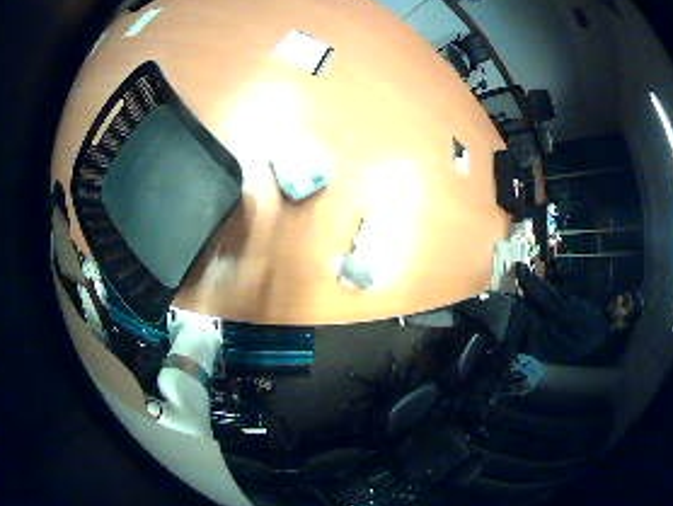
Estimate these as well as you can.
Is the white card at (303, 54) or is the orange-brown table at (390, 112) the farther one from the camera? The more distant is the orange-brown table.
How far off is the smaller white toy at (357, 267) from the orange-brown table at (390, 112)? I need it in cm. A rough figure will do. Around 50 cm, point to point.
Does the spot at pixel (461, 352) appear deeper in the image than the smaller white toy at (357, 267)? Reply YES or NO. YES
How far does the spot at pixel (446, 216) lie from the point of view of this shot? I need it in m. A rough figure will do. Roughly 0.62 m.
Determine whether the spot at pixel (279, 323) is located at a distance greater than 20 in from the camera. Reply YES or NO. NO
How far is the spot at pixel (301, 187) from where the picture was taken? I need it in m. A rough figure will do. Approximately 0.32 m.
